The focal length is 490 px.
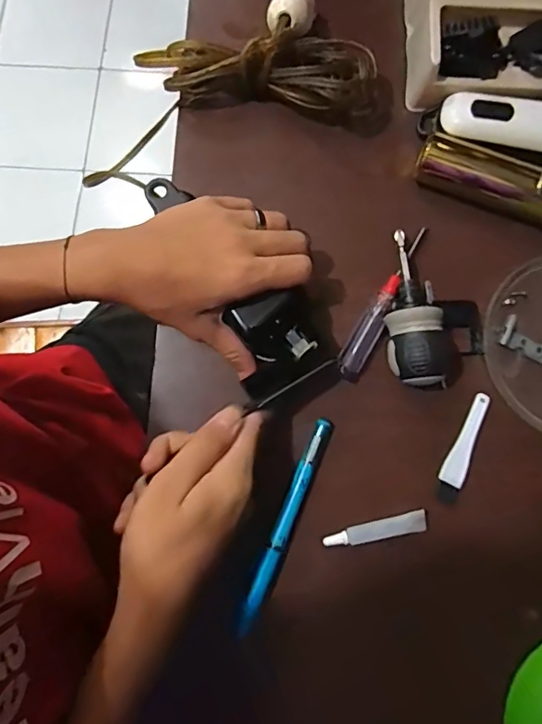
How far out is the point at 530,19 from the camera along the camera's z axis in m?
0.336

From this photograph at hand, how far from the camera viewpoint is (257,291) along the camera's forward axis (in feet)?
0.999

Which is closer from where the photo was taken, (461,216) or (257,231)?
(257,231)

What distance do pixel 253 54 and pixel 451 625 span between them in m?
0.421

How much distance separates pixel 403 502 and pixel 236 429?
5.00 inches

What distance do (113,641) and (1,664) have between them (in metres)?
0.055

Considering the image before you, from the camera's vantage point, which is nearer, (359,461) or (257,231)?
(257,231)

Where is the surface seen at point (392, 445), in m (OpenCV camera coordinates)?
(0.084, 0.054, 0.353)

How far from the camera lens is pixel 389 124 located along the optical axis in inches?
14.77

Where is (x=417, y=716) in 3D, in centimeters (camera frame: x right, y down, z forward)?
(9.3, 21.9, 35.1)

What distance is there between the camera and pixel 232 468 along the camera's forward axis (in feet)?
0.964

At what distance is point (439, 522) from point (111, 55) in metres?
1.458

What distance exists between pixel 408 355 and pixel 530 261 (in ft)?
0.425

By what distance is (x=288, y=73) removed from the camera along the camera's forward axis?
337 mm

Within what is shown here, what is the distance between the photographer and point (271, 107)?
0.370 m

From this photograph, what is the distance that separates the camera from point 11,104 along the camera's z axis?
1303 millimetres

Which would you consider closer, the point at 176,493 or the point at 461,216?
the point at 176,493

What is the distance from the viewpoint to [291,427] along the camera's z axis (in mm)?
354

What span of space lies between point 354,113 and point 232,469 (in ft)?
0.941

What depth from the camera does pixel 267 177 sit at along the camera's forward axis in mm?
373

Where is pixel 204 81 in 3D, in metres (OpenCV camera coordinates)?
(-0.051, -0.215, 0.346)
